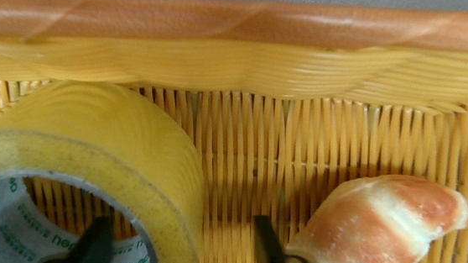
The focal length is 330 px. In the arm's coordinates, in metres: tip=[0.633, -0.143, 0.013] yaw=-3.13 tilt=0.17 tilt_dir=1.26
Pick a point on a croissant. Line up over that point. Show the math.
Croissant: at (387, 220)
Going straight down, the gripper lands at: (182, 227)
Offset right in the image ≈ 0.088 m
Offset up in the image ≈ 0.020 m
Image right, in the arm's axes = (cos(yaw), sin(yaw)) = (cos(-3.13), sin(-3.13)) = (-1.000, -0.012)
Image up, in the arm's axes = (-sin(yaw), cos(yaw)) = (0.012, -1.000)
Move = offset right × image right + offset up × image up = 0.088 × (-1.000, -0.012) + 0.020 × (0.012, -1.000) = (-0.088, -0.021) m
New position = tip + move = (0.633, -0.143) + (-0.088, -0.021) = (0.545, -0.164) m
Length of the move = √((-0.088)² + (-0.021)²) = 0.090 m
Lined up to begin with (within 0.02 m)? 0.090 ≥ 0.02, so no
